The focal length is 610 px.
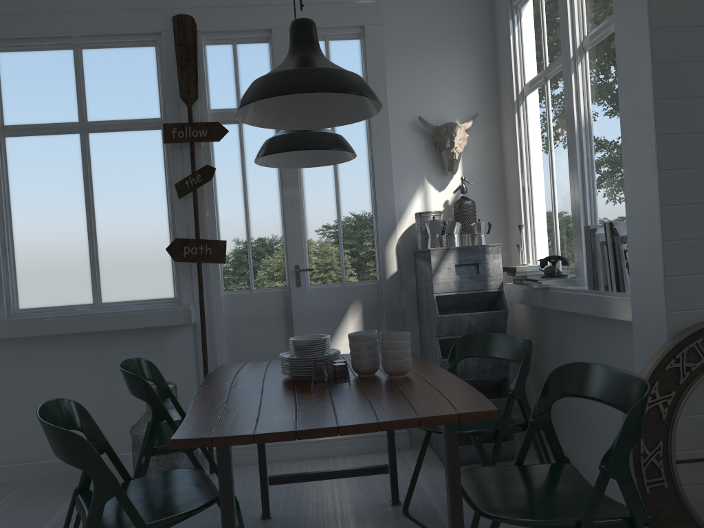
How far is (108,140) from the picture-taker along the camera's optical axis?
15.4 feet

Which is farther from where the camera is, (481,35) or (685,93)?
(481,35)

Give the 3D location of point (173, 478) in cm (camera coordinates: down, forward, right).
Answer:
(88, 264, -77)

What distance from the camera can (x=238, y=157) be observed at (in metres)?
4.77

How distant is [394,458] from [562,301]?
1.36 meters

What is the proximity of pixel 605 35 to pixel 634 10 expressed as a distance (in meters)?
0.73

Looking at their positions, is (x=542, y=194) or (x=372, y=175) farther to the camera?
(x=372, y=175)

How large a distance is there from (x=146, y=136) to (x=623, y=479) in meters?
4.07

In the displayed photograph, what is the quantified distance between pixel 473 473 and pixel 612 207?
1794 millimetres

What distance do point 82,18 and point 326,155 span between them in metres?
2.21

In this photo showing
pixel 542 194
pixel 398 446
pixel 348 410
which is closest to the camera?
pixel 348 410

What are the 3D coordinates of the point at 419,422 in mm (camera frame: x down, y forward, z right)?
(491, 2032, 223)

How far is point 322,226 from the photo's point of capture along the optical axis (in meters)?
4.83

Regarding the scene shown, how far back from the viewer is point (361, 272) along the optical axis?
4.87 meters

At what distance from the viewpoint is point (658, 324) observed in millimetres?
2618

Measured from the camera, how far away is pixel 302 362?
9.30 ft

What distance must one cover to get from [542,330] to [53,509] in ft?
11.5

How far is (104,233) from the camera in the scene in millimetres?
4687

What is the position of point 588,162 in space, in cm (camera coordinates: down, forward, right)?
(-66, 358, 139)

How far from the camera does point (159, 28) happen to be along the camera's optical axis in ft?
15.2

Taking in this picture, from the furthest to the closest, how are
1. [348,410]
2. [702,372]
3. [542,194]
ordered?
[542,194]
[702,372]
[348,410]

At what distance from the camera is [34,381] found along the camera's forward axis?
4.60m

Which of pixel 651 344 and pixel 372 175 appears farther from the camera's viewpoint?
pixel 372 175
